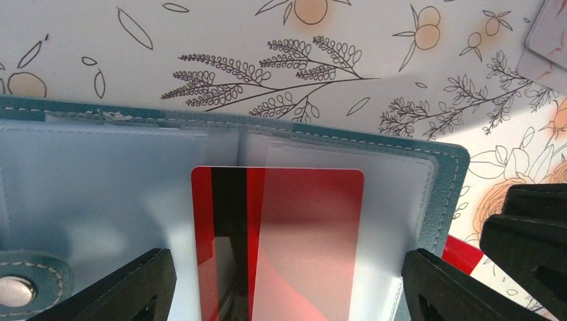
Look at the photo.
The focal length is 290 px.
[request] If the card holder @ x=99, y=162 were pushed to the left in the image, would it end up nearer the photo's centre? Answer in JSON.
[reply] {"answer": "no"}
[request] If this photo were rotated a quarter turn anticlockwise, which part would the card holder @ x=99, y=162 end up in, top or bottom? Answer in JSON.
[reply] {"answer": "bottom"}
